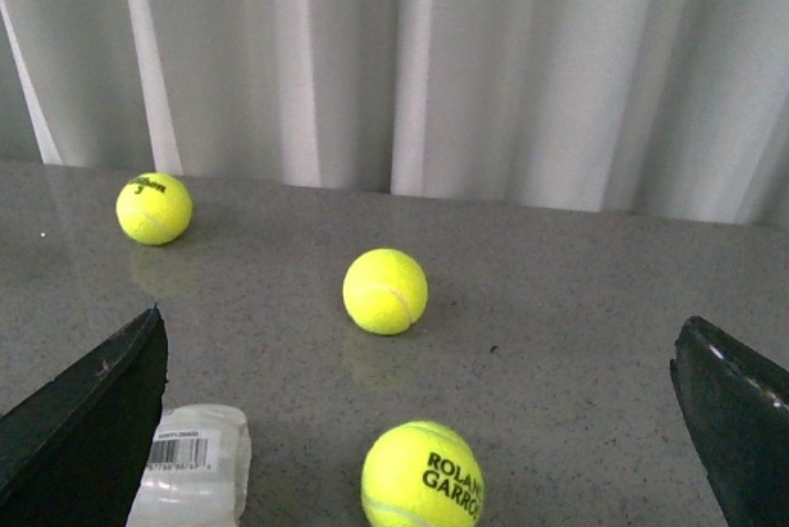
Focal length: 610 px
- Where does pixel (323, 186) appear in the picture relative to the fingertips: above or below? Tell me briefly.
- In the picture, pixel (323, 186) is above the fingertips.
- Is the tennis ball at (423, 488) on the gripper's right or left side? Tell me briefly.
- Right, no doubt.
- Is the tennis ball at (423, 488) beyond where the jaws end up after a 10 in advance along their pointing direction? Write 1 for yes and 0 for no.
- 0
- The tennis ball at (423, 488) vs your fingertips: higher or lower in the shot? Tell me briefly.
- In the shot, the tennis ball at (423, 488) appears lower than the fingertips.
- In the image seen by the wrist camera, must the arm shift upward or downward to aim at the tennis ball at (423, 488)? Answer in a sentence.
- Camera frame says down.
